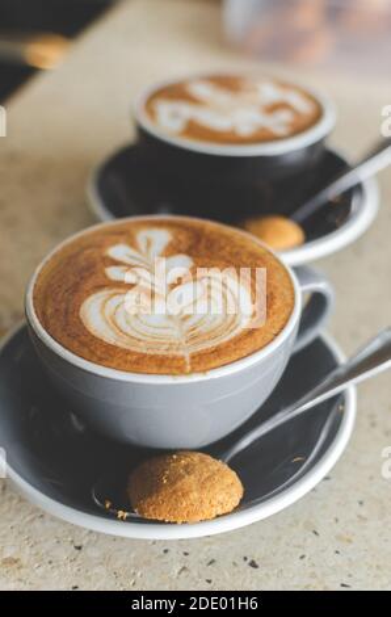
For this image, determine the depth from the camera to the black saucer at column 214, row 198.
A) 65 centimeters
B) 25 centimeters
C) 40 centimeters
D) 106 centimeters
A
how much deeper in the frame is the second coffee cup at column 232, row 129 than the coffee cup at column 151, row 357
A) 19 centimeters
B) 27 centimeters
A
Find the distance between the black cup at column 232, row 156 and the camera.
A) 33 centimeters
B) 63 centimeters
B
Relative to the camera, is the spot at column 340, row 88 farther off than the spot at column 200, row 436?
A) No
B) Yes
B
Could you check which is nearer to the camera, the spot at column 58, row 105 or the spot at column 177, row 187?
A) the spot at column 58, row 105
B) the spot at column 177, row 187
B
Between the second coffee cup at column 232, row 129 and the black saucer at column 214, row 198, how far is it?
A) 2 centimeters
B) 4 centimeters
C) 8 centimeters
B
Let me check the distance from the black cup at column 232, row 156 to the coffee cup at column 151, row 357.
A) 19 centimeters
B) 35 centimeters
A
